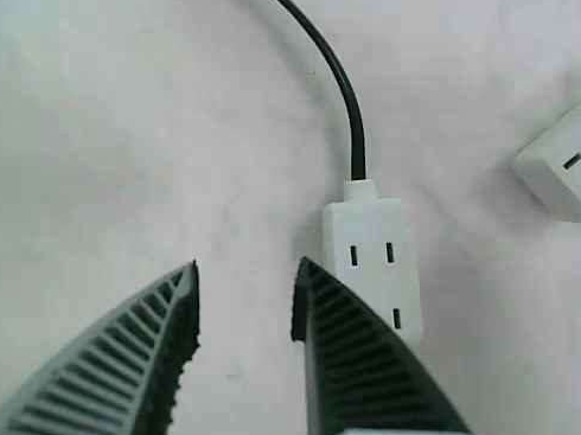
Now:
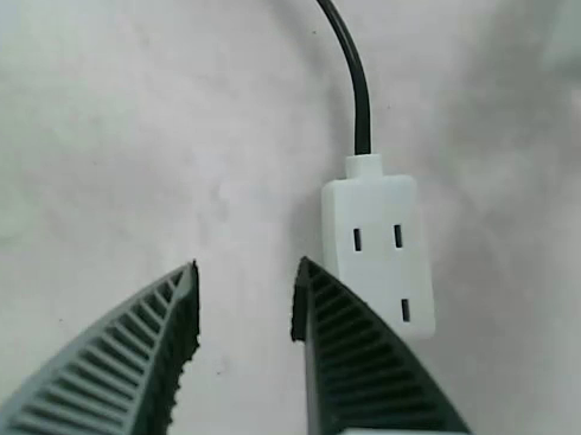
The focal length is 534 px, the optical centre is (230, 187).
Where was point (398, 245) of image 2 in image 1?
[390, 261]
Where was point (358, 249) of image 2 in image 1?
[354, 264]
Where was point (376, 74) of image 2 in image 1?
[370, 109]
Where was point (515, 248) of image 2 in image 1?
[496, 267]
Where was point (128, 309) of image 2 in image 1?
on the gripper
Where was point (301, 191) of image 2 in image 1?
[303, 213]
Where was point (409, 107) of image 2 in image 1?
[400, 139]
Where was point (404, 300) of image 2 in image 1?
[396, 309]
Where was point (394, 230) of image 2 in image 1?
[386, 247]
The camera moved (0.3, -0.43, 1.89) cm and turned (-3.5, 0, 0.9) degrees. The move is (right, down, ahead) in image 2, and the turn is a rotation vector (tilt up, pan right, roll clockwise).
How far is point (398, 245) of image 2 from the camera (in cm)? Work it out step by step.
Match in image 1: (390, 261)
Lens distortion: small
Without the rotation = (390, 261) rotated by (3.5, 0, -0.9) degrees = (390, 225)
Parallax in y = 225 - 245 = -20 px
Pixels from centre = 225 - 187 = 38 px
Depth = (focal length * move down - pixels from centre * move ahead) / parallax = (534 * (-0.43) - 38 * 1.89) / (-20) = (-229.62 - 71.82) / (-20) = -301.44 / (-20) = 15.1 cm
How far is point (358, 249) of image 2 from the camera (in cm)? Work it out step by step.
Match in image 1: (354, 264)
Lens distortion: small
Without the rotation = (354, 264) rotated by (3.5, 0, -0.9) degrees = (354, 229)
Parallax in y = 229 - 249 = -20 px
Pixels from centre = 229 - 187 = 42 px
Depth = (focal length * move down - pixels from centre * move ahead) / parallax = (534 * (-0.43) - 42 * 1.89) / (-20) = (-229.62 - 79.38) / (-20) = -309 / (-20) = 15.4 cm
